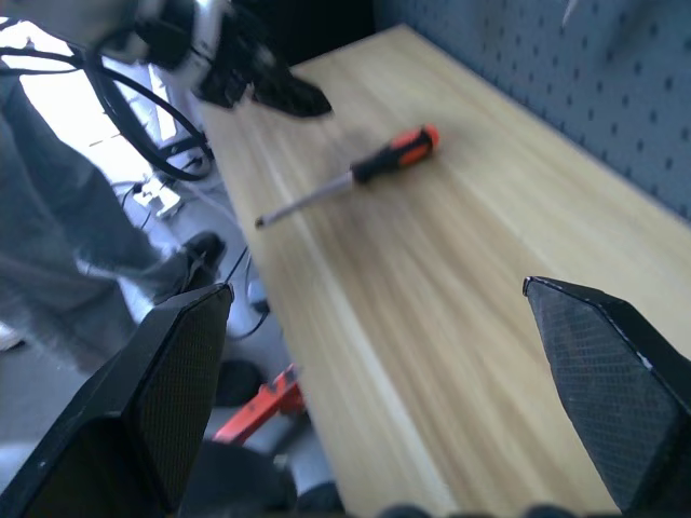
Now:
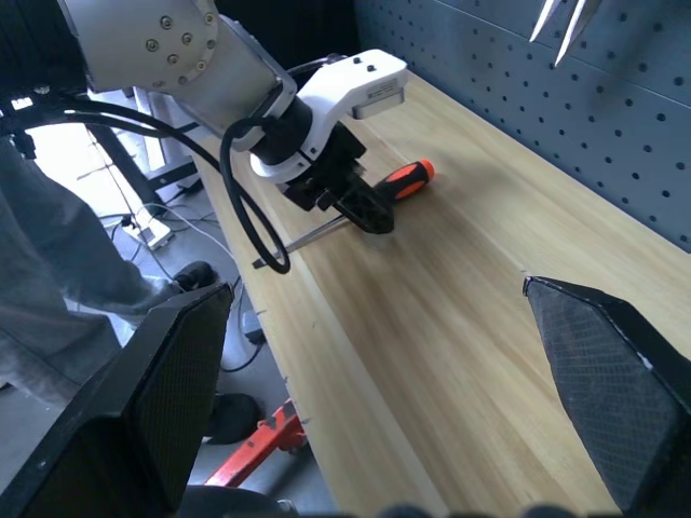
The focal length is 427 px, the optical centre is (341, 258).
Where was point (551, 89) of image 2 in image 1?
[560, 55]
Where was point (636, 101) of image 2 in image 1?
[644, 67]
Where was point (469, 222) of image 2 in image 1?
[470, 189]
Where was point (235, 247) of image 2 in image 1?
[242, 213]
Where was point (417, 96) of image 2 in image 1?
[428, 65]
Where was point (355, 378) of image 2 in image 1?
[350, 333]
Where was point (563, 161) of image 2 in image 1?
[568, 130]
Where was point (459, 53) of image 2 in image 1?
[471, 19]
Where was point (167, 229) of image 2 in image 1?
[177, 198]
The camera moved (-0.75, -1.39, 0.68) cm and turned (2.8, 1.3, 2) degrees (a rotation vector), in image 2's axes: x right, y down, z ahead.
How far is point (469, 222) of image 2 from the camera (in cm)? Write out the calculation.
In image 1: (470, 189)
Lens distortion: small
Without the rotation = (470, 189) rotated by (-2.8, -1.3, -2) degrees = (457, 206)
Shift in y = 206 − 222 = -16 px
Pixels from centre = 206 − 258 = -52 px
Depth = (focal length × move down − pixels from centre × move ahead) / shift = (427 × (-1.39) − (-52) × 0.68) / (-16) = (-593.53 − (-35.36)) / (-16) = -558.17 / (-16) = 34.9 cm
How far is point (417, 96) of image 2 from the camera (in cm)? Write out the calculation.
In image 1: (428, 65)
Lens distortion: small
Without the rotation = (428, 65) rotated by (-2.8, -1.3, -2) degrees = (410, 88)
Shift in y = 88 − 96 = -8 px, too small to triangulate
Depth by eye ≈ 48.4 cm
